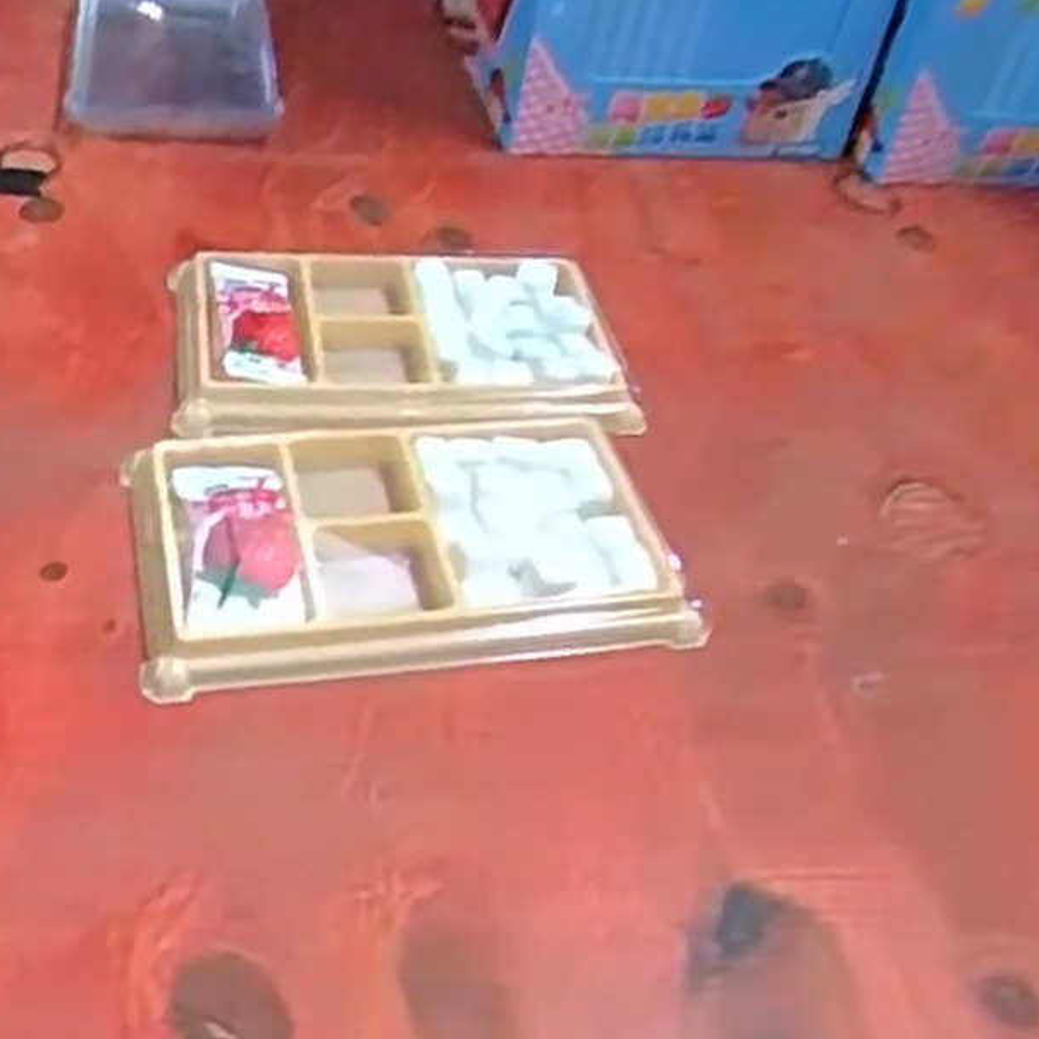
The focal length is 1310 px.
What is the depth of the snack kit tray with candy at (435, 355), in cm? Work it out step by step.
Edge pixels: (175, 349), (615, 346)
True size ≈ 13.5 cm
Apparent size = sqrt((615 - 175)^2 + (349 - 346)^2) = 440 px
Depth = focal length * true size / apparent size = 1310 * 13.5 / 440 = 40.2 cm
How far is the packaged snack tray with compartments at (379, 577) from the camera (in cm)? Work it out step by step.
Edge pixels: (135, 585), (657, 525)
True size ≈ 13.6 cm
Apparent size = sqrt((657 - 135)^2 + (585 - 525)^2) = 525 px
Depth = focal length * true size / apparent size = 1310 * 13.6 / 525 = 33.9 cm
